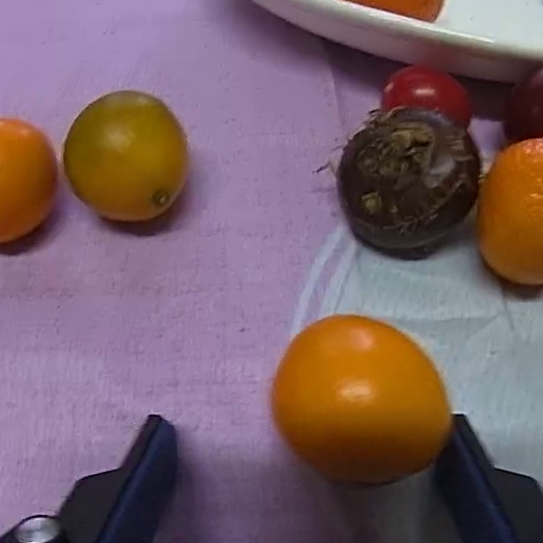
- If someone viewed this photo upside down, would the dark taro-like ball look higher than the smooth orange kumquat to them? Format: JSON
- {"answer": "no"}
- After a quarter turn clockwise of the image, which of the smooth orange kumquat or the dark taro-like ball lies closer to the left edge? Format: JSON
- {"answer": "the smooth orange kumquat"}
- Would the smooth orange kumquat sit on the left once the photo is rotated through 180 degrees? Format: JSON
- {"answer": "yes"}
